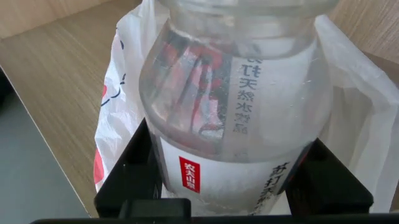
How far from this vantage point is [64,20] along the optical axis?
46.6 cm

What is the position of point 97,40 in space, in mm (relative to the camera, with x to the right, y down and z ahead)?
(-203, -143, 406)

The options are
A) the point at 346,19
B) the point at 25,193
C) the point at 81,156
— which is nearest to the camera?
the point at 81,156

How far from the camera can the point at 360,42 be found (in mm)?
320

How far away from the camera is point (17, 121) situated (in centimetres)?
104.7

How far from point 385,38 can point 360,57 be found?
37 millimetres

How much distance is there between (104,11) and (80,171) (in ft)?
1.418

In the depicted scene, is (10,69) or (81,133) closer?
(81,133)

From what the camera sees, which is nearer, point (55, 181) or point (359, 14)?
point (359, 14)

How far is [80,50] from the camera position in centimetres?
38.4

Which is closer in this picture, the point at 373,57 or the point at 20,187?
the point at 373,57

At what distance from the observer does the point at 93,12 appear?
19.56 inches

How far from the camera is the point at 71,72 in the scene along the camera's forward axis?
342mm

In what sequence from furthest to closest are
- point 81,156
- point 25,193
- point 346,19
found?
point 25,193, point 346,19, point 81,156

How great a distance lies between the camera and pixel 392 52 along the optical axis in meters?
0.298

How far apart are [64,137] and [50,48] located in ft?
0.775

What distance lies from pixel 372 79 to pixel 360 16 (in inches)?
3.89

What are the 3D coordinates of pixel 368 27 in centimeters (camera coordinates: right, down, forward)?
(25.7, -12.7, 30.3)

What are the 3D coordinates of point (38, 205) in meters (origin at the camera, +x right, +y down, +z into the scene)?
(-0.616, 0.366, 0.776)

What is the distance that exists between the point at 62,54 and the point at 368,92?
53.5cm

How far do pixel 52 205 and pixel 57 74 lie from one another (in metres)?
0.694

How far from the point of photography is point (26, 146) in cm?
95.1

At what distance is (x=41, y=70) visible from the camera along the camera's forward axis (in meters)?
0.346
